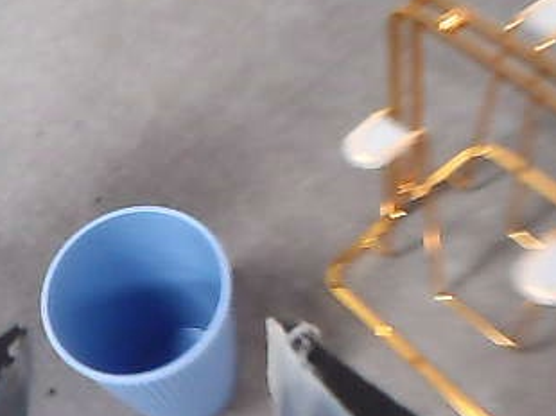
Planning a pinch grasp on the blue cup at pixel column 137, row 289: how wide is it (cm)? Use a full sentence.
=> The real width of the blue cup at pixel column 137, row 289 is roughly 8.1 centimeters.
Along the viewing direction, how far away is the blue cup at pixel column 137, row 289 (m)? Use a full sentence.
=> Measured from the camera, the blue cup at pixel column 137, row 289 is 0.414 meters away.
